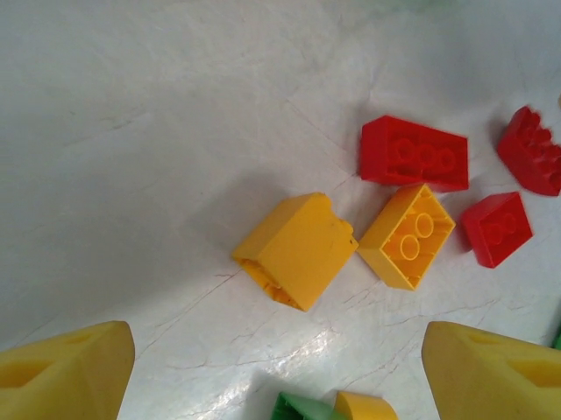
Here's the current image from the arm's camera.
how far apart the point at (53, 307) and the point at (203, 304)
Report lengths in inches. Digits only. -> 2.2
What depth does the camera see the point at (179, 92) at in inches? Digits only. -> 6.1
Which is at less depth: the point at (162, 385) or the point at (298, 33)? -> point at (162, 385)
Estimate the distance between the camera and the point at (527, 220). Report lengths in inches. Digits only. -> 8.6
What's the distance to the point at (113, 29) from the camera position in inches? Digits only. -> 5.7
